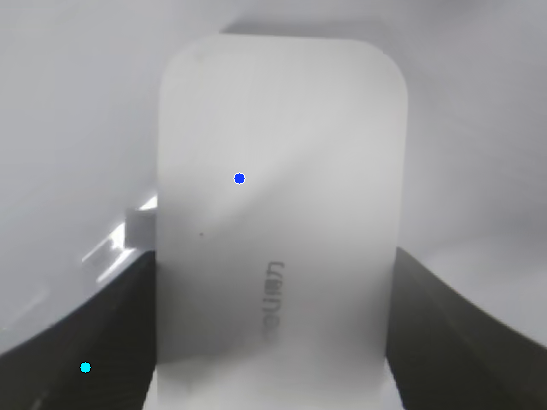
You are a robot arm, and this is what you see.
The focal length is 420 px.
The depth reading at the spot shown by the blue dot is 4.1 inches.
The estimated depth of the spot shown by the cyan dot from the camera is 2.6 inches.
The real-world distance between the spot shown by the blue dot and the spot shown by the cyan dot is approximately 2.0 inches.
